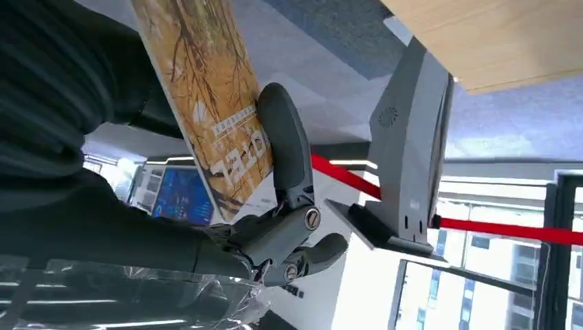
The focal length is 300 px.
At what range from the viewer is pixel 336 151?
374.6 cm

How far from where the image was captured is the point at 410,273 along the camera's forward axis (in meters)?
3.693

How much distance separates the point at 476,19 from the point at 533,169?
309.2 centimetres

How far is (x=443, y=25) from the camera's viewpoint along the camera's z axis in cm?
35.4

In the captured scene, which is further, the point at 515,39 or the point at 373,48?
the point at 373,48

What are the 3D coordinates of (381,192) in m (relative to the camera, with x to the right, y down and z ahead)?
(0.348, 0.097, 1.155)

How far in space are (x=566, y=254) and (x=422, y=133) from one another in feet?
7.863

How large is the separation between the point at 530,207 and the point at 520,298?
0.883 m

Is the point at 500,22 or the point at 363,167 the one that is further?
the point at 363,167

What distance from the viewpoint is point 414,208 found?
45.14 inches

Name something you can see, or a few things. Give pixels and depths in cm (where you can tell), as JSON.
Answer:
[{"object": "card", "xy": [213, 102]}, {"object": "sensor stand", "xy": [406, 152], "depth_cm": 113.7}]

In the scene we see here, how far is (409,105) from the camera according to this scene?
3.836 ft

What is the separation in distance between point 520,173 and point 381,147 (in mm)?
2337

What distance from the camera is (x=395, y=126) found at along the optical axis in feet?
3.917

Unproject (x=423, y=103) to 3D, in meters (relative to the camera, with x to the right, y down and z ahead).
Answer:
(0.537, -0.261, 1.209)

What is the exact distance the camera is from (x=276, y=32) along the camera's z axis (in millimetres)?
1751

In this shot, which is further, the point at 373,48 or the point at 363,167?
the point at 363,167

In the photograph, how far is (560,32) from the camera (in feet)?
1.065
